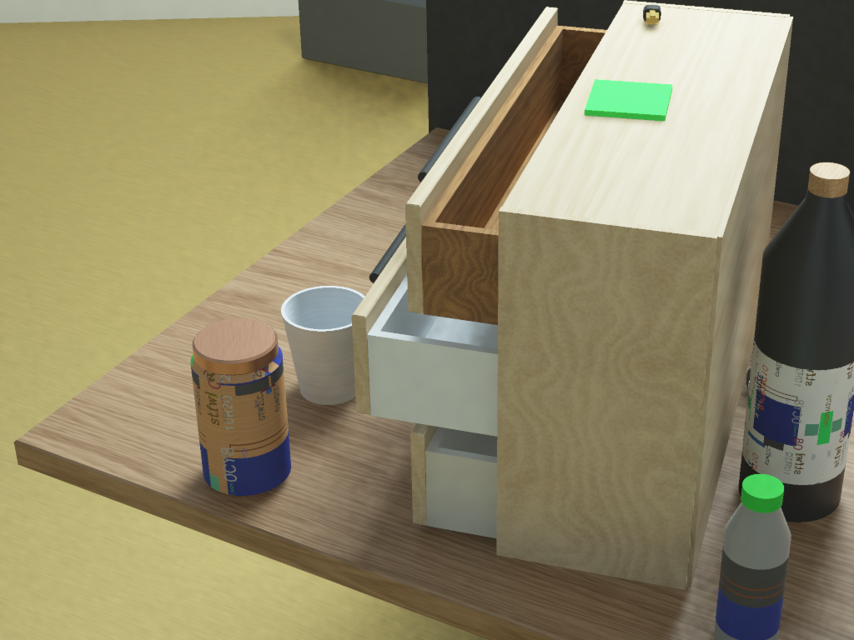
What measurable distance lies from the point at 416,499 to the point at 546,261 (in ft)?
0.900

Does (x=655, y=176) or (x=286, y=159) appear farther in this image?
(x=286, y=159)

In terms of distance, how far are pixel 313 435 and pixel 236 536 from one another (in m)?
0.141

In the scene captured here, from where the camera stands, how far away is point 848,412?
1296mm

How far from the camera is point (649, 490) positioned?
1.225m

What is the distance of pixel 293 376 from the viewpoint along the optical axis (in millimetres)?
1547

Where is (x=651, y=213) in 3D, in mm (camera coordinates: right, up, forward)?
(163, 77, 1133)

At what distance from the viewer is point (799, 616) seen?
4.054ft

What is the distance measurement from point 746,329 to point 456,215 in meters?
0.367

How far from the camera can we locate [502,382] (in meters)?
1.216

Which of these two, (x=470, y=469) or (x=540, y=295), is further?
(x=470, y=469)

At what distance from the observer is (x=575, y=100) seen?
1313mm

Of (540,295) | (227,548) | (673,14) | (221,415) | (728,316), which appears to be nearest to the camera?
(540,295)

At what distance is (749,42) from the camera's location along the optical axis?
55.90 inches

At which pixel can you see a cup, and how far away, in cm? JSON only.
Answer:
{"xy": [323, 347], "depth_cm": 145.7}

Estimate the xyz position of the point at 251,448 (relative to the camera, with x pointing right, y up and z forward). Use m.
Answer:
(-0.151, -0.111, 1.348)

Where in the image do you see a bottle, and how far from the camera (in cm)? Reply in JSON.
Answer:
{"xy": [805, 352], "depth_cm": 125.0}

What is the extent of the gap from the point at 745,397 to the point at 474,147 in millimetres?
399

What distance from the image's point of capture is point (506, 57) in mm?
1951
